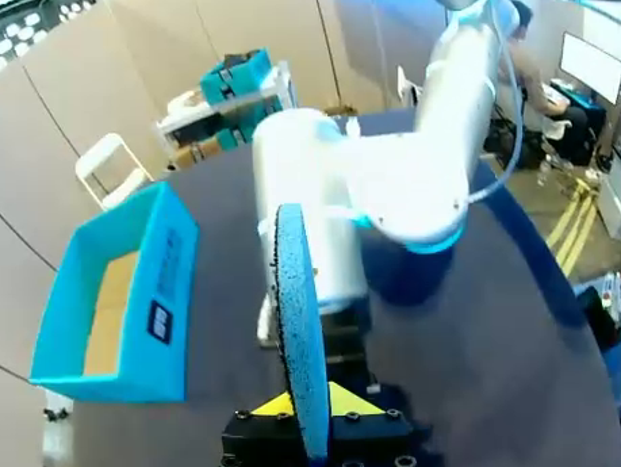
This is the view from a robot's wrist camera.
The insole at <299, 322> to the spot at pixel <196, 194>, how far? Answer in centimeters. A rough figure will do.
Roughly 69 cm in a straight line.
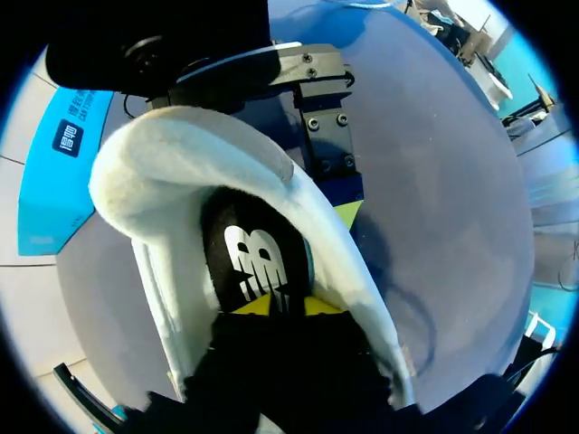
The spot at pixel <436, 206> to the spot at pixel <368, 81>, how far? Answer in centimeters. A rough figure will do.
Roughly 14 cm in a straight line.
